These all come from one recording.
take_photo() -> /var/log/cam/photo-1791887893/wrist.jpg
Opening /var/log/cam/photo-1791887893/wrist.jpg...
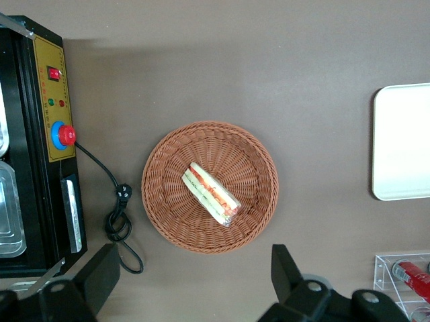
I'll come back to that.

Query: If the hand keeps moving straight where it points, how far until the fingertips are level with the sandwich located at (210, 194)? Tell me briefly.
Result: Close to 34.8 cm.
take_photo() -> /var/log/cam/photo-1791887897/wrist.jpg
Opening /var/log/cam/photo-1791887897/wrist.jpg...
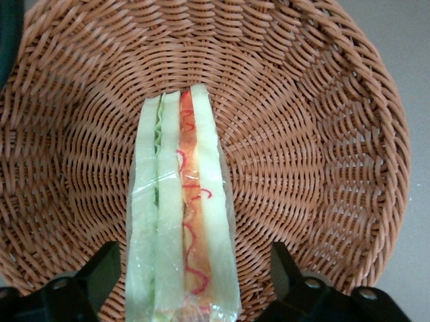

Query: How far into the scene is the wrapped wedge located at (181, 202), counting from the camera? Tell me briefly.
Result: About 13.2 cm.
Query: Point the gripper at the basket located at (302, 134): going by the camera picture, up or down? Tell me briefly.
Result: Move the hand up.
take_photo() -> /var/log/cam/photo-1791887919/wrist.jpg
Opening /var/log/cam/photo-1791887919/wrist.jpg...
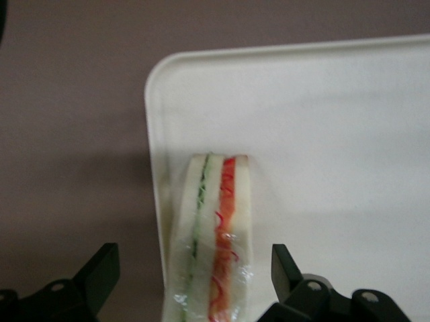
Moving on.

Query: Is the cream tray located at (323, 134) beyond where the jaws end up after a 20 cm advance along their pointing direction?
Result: No.
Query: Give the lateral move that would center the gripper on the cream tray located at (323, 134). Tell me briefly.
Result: 10.2 cm to the right, roughly.
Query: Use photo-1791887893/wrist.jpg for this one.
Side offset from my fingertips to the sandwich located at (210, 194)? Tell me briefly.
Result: It comes to 0.2 cm to the right.
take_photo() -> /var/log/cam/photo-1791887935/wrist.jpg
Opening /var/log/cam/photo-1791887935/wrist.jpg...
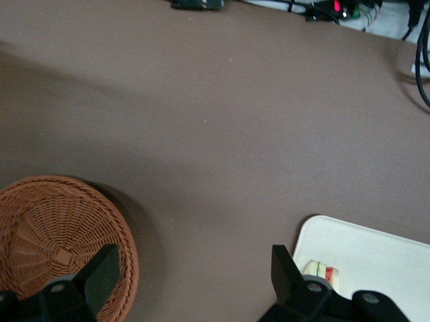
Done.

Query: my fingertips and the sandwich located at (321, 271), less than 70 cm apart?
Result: Yes.
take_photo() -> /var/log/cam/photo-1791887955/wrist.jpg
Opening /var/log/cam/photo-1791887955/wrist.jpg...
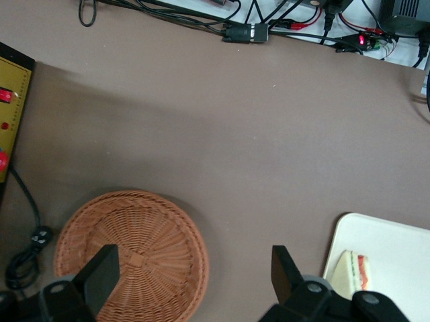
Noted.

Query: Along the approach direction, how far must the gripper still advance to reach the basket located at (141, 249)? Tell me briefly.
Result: Still 33.6 cm.
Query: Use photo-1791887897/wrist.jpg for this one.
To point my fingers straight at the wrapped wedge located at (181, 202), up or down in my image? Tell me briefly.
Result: Up from the camera's view.
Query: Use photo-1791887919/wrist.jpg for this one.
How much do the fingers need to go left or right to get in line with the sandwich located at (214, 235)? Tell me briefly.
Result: Roughly 1.0 cm to the right.
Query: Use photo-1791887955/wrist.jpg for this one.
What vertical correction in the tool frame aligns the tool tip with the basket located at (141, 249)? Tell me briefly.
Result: I'd say 17.6 cm down.
